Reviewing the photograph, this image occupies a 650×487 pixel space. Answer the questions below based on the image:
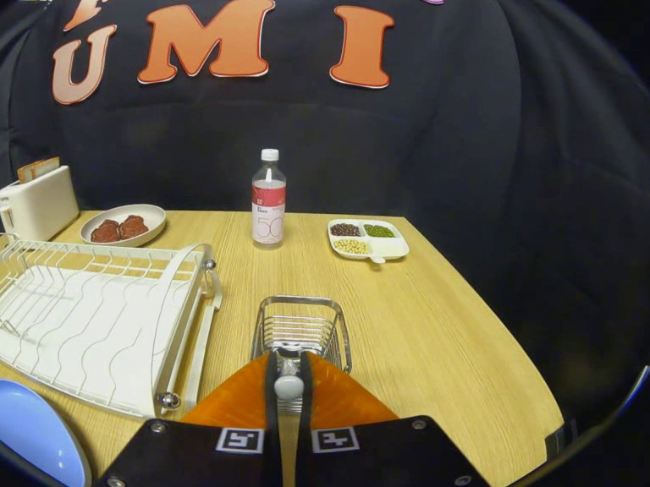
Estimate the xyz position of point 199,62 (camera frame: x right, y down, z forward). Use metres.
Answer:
(-0.275, -0.497, 0.466)

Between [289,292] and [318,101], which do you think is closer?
[289,292]

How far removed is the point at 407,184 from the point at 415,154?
9.7cm

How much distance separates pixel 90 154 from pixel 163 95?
1.002ft

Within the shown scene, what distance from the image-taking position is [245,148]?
23.88 inches

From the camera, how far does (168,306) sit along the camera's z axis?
291mm

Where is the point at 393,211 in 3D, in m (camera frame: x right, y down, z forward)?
(0.187, -0.098, 0.735)

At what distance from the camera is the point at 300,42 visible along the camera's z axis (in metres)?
0.479

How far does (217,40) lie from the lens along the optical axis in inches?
17.28

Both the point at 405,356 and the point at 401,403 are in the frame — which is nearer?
the point at 401,403

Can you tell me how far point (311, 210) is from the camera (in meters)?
0.708

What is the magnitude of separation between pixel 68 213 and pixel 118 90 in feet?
1.290

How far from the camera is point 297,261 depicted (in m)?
0.443

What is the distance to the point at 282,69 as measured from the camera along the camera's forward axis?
51.4cm

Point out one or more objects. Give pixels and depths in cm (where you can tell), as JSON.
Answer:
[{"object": "small wire basket", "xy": [328, 320]}, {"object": "white toaster", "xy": [36, 202]}, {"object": "white dish rack", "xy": [76, 324], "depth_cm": 22.4}, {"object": "spoon", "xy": [287, 385], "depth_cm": 10.3}, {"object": "water bottle", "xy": [269, 199]}, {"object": "blue plate", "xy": [30, 429]}]

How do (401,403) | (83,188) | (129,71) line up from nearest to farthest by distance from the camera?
1. (401,403)
2. (129,71)
3. (83,188)

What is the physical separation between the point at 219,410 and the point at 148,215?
0.574 meters

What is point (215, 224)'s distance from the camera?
55.4 cm
